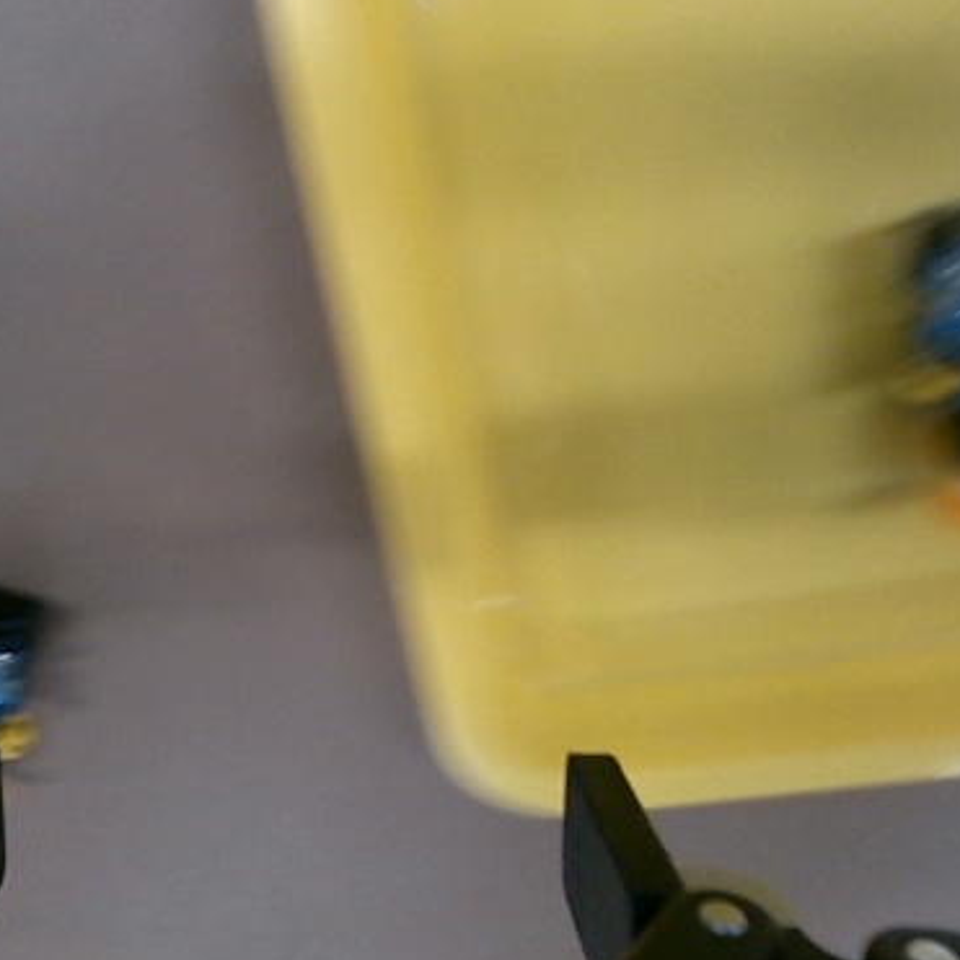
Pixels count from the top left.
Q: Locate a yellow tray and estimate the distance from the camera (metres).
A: <614, 182>, 0.239 meters
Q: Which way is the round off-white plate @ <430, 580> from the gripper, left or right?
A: No round off-white plate in view, so I can't say.
